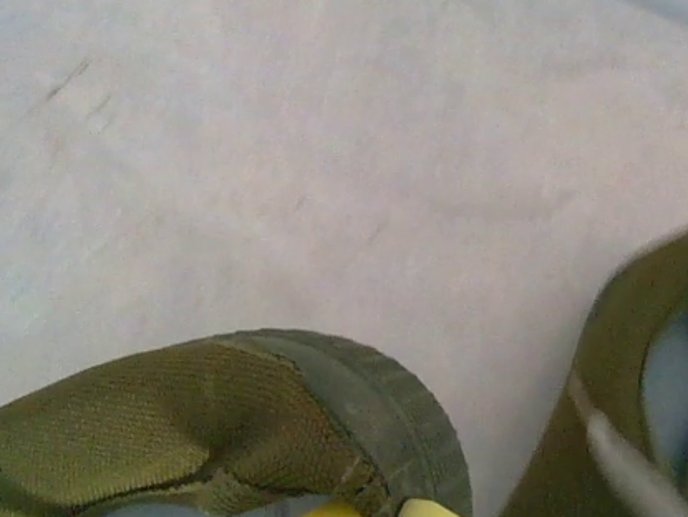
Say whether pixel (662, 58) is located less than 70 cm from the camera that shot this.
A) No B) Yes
B
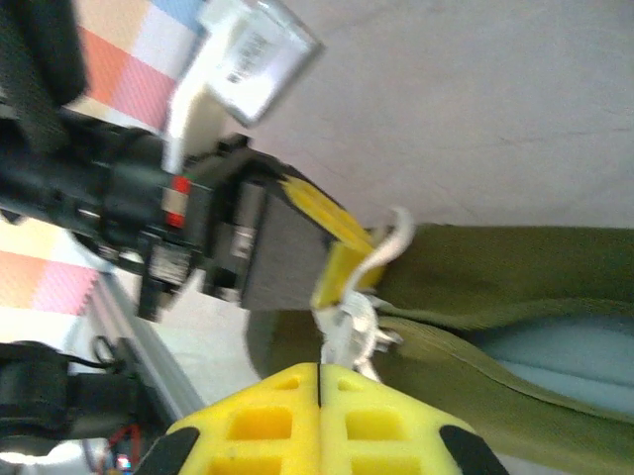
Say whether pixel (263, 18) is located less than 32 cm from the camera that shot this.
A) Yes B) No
A
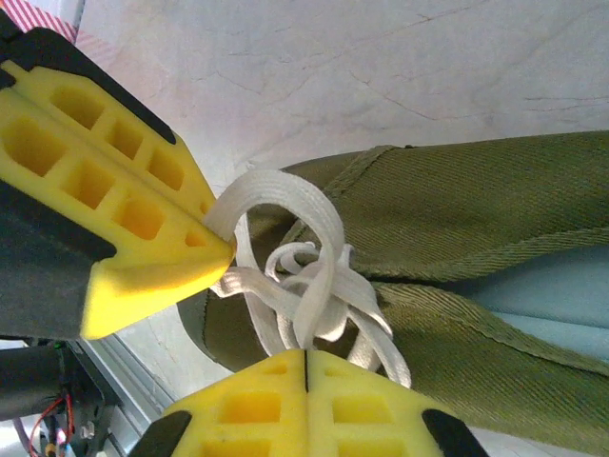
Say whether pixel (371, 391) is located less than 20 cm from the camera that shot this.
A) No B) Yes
B
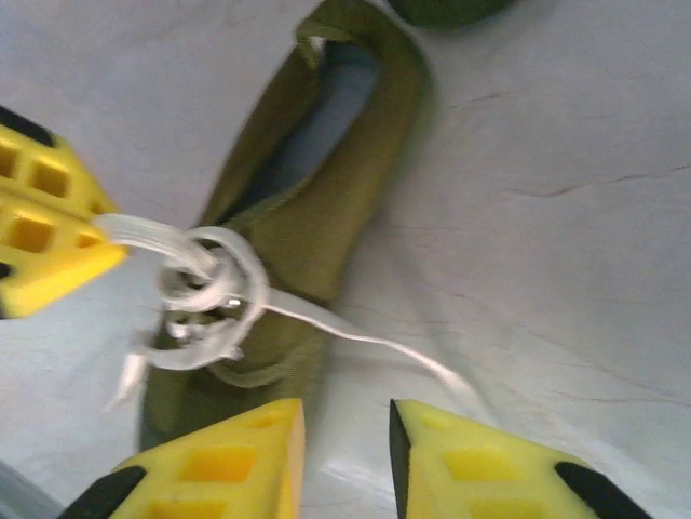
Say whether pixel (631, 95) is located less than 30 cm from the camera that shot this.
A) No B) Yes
B
